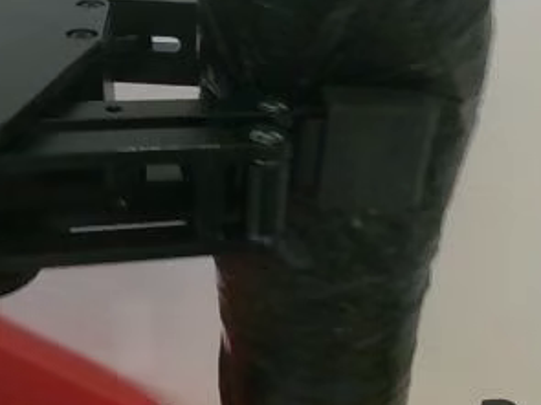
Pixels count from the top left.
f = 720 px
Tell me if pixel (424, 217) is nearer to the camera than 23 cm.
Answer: yes
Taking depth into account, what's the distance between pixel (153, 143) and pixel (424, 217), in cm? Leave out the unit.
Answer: 5.0
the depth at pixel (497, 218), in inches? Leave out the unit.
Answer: 10.1
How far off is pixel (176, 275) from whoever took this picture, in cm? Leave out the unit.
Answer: 32.5
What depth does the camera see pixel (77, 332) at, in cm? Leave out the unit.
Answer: 36.2
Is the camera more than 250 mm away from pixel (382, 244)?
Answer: no
